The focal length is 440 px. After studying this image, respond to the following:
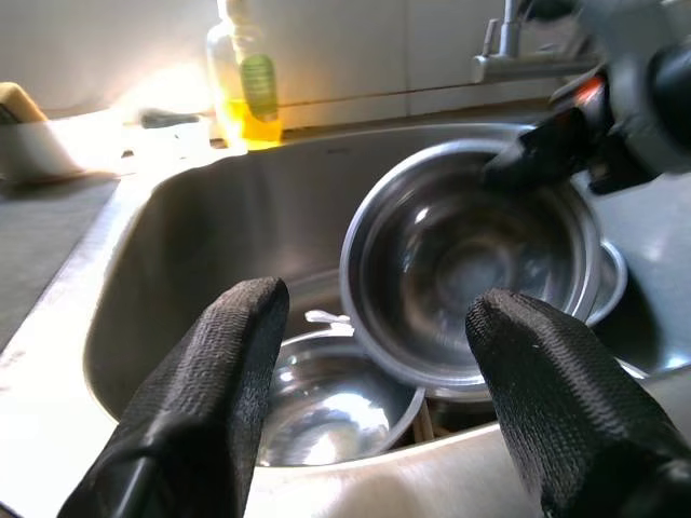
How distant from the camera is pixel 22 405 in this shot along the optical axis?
138 mm

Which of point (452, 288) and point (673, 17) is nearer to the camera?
point (673, 17)

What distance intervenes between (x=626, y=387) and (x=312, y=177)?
495 mm

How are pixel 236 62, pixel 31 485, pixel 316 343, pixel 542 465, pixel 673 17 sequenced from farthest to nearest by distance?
pixel 236 62, pixel 316 343, pixel 673 17, pixel 31 485, pixel 542 465

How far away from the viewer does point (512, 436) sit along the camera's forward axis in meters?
0.083

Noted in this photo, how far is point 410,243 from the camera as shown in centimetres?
25.1

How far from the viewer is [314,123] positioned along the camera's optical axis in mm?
581

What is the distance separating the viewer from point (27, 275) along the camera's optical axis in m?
0.235

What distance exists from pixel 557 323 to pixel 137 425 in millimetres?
67

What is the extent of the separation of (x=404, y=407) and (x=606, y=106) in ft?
0.677

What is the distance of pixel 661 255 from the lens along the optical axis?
395mm

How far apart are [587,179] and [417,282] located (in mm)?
102

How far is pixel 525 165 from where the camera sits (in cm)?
21.3

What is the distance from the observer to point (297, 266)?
533mm

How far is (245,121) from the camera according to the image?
491 millimetres

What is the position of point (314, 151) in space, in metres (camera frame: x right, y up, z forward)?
(-0.042, 0.125, 0.532)

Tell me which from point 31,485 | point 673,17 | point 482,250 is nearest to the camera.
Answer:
point 31,485

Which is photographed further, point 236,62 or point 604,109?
point 236,62

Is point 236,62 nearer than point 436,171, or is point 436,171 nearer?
point 436,171

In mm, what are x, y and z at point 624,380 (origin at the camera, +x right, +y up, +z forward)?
(39, -18, 62)

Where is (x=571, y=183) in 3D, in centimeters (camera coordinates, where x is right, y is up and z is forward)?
(11.6, 3.7, 22.8)

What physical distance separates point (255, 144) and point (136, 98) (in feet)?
0.500

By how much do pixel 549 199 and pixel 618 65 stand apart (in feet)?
0.223
